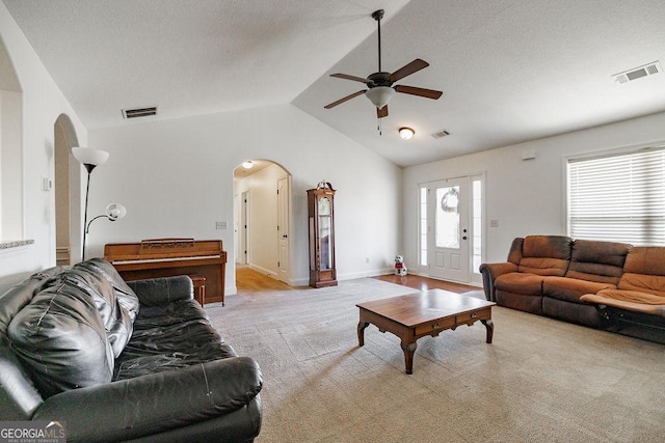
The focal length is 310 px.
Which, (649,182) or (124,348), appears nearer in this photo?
(124,348)

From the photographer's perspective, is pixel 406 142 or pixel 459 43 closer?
pixel 459 43

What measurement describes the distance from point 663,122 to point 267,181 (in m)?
6.38

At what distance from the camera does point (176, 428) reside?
1.11 metres

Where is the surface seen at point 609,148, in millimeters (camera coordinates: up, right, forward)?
(954, 3633, 4062)

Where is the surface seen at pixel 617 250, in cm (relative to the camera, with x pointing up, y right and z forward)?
(-35, 341, 370)

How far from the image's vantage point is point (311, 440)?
166 cm

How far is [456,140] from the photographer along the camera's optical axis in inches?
208

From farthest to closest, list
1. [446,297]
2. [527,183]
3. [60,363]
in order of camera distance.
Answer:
[527,183], [446,297], [60,363]

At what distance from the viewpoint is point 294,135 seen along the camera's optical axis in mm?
5629

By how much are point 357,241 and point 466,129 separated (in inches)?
113

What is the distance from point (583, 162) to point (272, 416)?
5004 mm

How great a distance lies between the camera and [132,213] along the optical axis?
172 inches

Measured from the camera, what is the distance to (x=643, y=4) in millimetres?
2426

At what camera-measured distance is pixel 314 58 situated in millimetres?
3664

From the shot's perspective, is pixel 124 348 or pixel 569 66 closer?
pixel 124 348

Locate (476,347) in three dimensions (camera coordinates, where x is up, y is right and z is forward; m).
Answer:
(-1.14, 1.31, 2.81)

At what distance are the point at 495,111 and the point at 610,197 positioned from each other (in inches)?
74.1

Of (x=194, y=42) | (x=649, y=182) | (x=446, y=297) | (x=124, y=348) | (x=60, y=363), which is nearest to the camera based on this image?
(x=60, y=363)

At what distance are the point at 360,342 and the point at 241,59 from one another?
3.04m

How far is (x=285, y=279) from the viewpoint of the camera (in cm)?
594

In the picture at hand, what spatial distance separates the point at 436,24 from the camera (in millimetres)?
3084

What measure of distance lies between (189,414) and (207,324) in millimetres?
1155
